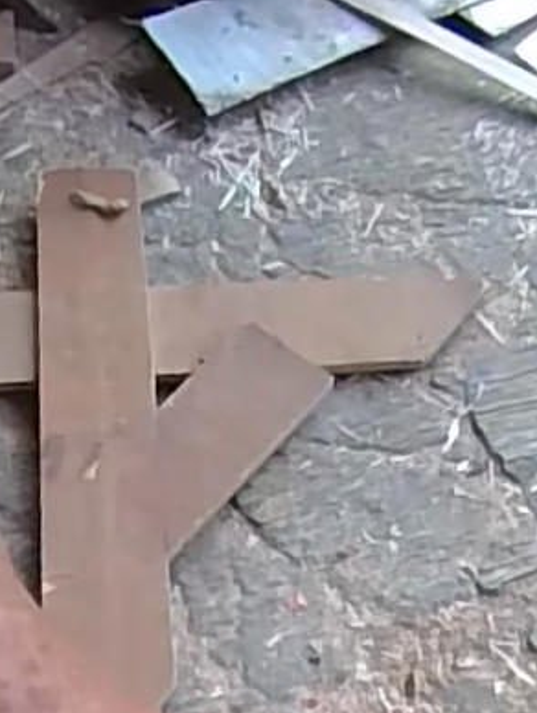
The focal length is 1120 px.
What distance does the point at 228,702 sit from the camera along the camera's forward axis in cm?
54.1

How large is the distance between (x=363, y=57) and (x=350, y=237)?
160mm

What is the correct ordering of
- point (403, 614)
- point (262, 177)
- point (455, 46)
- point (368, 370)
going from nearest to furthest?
point (403, 614), point (368, 370), point (262, 177), point (455, 46)

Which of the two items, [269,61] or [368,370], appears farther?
[269,61]

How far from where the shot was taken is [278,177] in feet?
2.429

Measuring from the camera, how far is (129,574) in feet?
1.855

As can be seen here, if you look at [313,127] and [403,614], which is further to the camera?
[313,127]

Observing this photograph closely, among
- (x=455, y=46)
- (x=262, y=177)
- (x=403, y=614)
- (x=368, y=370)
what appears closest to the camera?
(x=403, y=614)

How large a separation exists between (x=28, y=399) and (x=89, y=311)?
60 mm

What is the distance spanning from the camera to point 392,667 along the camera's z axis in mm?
565

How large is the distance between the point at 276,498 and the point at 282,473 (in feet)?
0.053

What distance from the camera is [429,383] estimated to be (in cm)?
66.0

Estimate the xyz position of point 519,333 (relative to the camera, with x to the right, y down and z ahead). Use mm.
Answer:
(154, -14, 688)

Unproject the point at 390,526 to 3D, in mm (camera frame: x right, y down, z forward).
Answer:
(66, 92, 607)

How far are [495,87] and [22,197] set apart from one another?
349mm

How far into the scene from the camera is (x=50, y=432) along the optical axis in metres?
0.598

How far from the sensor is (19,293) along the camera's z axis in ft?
2.147

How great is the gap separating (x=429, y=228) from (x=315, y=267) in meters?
0.083

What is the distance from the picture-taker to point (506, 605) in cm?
58.8

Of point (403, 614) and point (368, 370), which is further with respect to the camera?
point (368, 370)

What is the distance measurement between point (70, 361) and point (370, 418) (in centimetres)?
17.2

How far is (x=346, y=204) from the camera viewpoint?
2.413ft

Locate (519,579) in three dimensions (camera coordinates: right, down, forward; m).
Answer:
(0.133, 0.118, 0.595)
